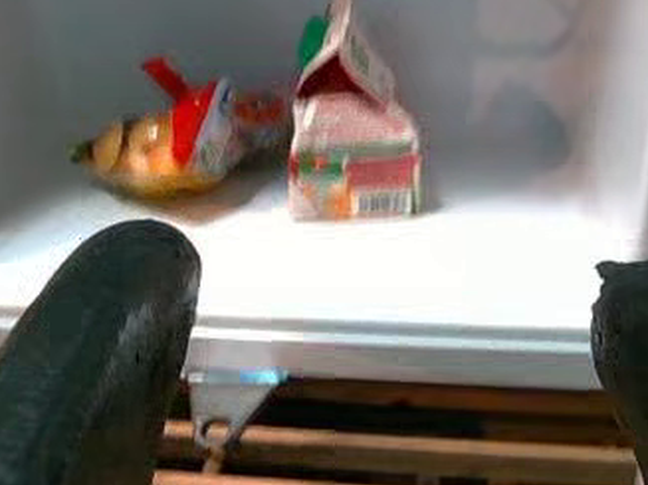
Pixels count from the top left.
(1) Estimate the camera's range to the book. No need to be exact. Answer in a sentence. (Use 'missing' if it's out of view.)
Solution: missing
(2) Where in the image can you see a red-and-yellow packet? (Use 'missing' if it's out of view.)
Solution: <167, 145>
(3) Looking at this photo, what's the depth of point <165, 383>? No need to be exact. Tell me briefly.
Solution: Approximately 90 mm.
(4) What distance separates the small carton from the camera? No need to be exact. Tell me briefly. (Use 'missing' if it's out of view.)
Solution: Approximately 408 mm.
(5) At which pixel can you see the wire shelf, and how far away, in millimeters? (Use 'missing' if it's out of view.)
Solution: missing
